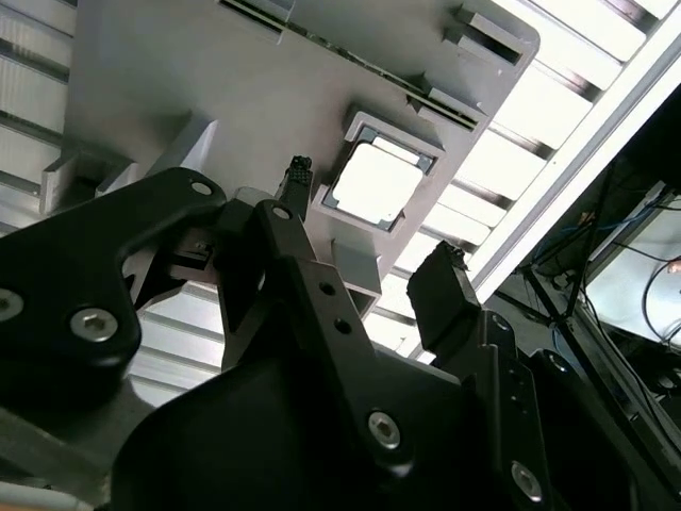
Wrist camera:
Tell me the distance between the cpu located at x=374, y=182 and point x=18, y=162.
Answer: 215 millimeters
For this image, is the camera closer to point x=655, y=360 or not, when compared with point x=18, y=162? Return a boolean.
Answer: false
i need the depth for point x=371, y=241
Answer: 287 millimeters
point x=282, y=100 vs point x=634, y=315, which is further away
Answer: point x=634, y=315
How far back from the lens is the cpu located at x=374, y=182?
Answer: 244 millimeters
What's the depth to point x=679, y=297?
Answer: 1300 millimeters
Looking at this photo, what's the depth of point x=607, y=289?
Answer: 1271 millimeters
